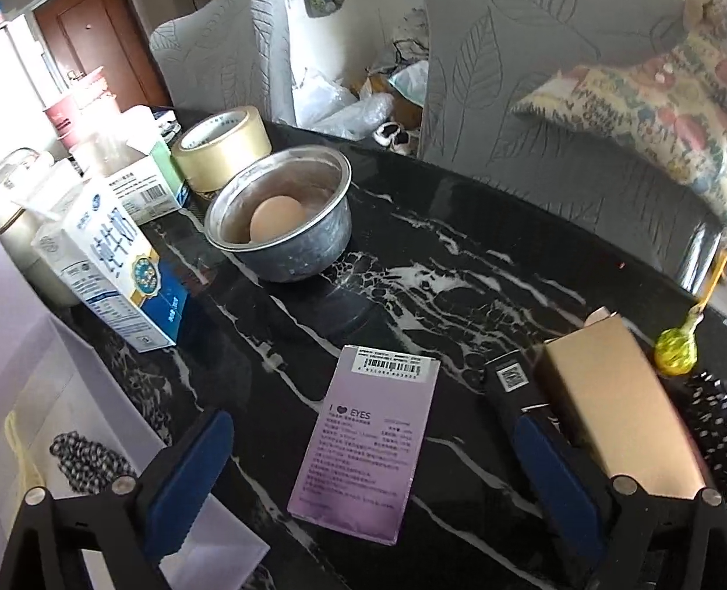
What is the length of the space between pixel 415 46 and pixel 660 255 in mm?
1705

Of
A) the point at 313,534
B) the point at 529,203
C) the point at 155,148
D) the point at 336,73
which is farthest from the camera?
the point at 336,73

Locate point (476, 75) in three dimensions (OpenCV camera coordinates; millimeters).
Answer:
(132, -264, 353)

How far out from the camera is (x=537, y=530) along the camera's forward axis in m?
0.122

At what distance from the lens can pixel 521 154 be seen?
1.194 feet

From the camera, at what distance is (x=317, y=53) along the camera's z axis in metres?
1.658

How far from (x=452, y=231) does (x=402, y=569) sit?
20.6cm

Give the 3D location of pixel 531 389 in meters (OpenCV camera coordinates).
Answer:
(0.073, 0.041, 0.139)

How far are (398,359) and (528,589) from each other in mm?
132

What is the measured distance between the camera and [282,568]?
131 mm

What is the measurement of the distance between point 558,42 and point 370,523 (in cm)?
45.4

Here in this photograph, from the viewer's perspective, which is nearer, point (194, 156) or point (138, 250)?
point (138, 250)

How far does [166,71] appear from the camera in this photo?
57.0 cm

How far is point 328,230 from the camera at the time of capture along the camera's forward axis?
204 mm

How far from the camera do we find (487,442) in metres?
0.153

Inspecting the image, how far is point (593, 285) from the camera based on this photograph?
193mm

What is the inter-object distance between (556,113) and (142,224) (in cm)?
42.6

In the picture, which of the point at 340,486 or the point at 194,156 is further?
the point at 194,156

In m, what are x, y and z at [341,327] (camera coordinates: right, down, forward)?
(-0.013, 0.019, 0.208)

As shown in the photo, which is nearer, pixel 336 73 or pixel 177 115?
pixel 177 115

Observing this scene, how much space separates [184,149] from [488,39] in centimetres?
35.8

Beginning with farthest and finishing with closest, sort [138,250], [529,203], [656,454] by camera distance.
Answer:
[529,203]
[138,250]
[656,454]

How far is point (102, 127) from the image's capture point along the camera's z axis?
280 millimetres
